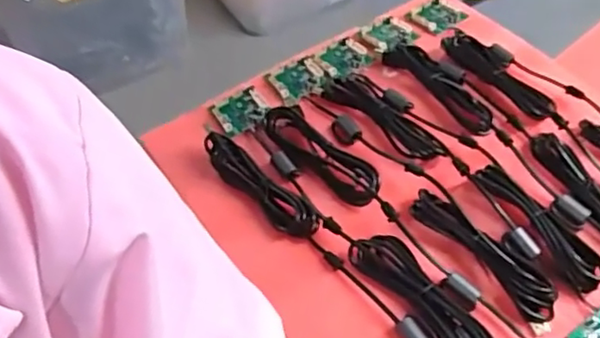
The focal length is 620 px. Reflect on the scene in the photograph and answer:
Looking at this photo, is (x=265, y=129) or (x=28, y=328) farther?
(x=265, y=129)

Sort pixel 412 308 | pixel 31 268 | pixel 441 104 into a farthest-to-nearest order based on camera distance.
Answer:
1. pixel 441 104
2. pixel 412 308
3. pixel 31 268

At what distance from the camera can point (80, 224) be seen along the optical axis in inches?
7.69

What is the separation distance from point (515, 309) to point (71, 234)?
0.422 m

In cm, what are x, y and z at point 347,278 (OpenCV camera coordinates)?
(4.2, 9.6, 53.8)

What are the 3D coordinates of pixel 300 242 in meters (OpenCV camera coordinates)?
(0.000, 0.067, 0.565)

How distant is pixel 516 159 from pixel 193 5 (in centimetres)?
138.3

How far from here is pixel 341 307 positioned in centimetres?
51.7

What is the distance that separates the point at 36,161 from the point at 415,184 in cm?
44.7

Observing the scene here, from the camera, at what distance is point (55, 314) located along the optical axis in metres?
0.209

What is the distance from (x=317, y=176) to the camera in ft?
2.006

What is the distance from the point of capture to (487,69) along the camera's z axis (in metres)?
0.677

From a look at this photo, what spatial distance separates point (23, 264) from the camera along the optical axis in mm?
189

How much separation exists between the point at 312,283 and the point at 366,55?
30.9 cm

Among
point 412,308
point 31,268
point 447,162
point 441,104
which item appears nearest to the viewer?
point 31,268

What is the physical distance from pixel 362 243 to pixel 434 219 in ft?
0.230

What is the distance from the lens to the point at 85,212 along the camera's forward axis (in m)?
0.197

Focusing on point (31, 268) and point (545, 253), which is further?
point (545, 253)

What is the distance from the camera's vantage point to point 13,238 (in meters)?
0.185

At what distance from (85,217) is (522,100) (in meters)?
0.555

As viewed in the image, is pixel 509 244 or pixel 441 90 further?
pixel 441 90

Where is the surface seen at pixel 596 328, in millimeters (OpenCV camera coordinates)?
(242, 130, 505)

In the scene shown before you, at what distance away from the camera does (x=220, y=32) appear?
1.796 m
